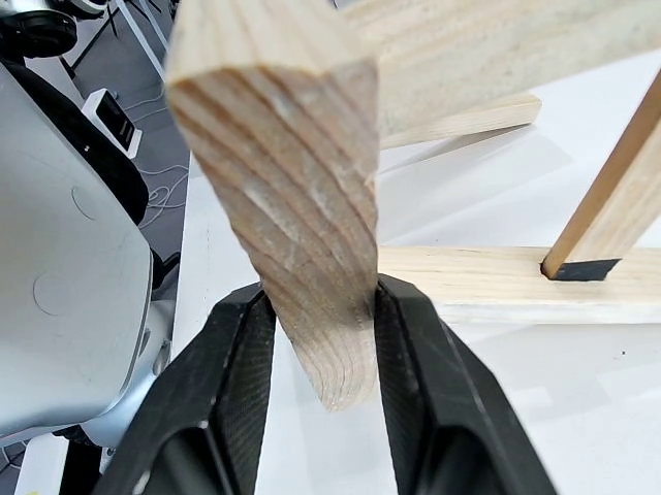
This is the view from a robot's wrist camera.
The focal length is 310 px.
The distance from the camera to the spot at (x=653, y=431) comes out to 14.0 cm.
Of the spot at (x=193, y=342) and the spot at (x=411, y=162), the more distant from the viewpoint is the spot at (x=411, y=162).
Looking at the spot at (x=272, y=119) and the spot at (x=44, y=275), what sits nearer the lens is the spot at (x=272, y=119).
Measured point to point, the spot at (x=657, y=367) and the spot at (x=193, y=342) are 21.3 cm apart.
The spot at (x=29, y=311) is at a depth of 12.9 cm.
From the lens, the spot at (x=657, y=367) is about 15.3 cm away.
